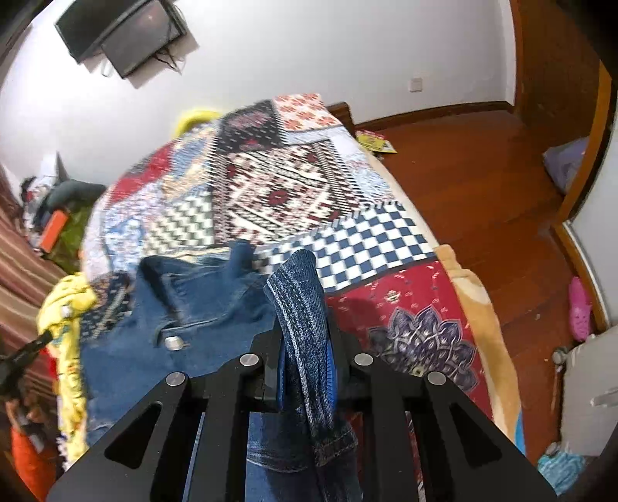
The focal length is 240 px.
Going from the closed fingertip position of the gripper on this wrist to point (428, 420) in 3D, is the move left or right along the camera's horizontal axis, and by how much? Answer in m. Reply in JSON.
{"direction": "right", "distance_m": 0.036}

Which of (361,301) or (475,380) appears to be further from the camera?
(361,301)

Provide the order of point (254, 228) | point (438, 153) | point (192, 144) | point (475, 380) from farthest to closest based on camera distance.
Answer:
point (438, 153) > point (192, 144) > point (254, 228) > point (475, 380)

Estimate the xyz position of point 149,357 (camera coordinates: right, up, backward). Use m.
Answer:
(-0.199, -0.132, -0.244)

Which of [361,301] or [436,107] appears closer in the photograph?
[361,301]

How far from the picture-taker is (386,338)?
0.197 meters

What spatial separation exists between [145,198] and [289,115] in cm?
40.2

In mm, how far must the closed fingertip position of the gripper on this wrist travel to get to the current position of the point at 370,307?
116

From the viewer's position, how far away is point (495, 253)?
0.674 m

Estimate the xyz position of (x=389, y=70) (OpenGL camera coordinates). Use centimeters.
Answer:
(47.9, 101.9, -94.2)

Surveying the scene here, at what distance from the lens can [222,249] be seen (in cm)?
33.9

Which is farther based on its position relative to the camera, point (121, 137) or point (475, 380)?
point (121, 137)

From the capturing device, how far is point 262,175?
0.405 meters

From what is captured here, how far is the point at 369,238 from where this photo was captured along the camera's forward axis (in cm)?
27.5

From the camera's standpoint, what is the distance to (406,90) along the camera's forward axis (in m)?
1.047

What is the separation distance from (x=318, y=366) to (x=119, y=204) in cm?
65.1

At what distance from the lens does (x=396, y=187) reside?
0.336 metres

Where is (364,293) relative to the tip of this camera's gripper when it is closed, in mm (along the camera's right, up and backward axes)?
(62, -2, -108)

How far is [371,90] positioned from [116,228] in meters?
1.350

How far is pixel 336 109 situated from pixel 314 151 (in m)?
0.272

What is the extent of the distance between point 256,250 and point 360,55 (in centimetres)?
121.6

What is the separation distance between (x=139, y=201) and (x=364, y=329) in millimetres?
571

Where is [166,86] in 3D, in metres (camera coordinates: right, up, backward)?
(-0.697, 0.871, -0.841)

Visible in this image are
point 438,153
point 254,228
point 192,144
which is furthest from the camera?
point 438,153

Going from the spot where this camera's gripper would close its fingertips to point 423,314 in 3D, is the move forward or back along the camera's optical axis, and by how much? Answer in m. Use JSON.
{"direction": "forward", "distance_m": 0.069}

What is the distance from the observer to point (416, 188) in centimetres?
94.9

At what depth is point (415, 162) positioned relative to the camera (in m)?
1.032
